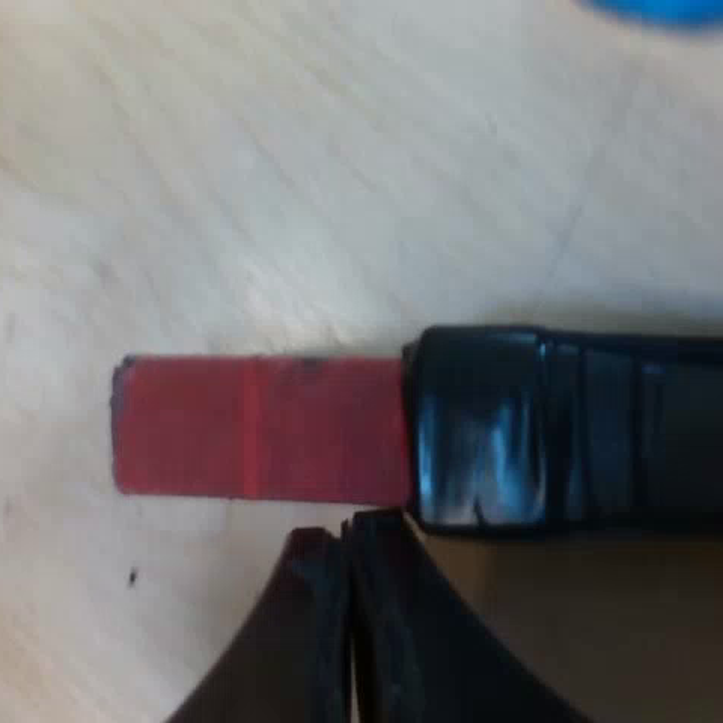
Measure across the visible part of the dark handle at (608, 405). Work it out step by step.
Physical span ≈ 2.3 cm
Edge pixels: (608, 335), (608, 529)
Span in pixels = 529 - 335 = 194 px
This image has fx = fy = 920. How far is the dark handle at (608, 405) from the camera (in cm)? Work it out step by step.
Distance from the camera = focal length · physical span / span in pixels = 920 · 2.3 / 194 = 10.9 cm
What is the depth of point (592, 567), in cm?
13.0
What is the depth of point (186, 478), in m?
0.131
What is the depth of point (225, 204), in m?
0.154
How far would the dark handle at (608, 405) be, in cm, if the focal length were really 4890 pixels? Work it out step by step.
Distance from the camera = focal length · physical span / span in pixels = 4890 · 2.3 / 194 = 58.0 cm
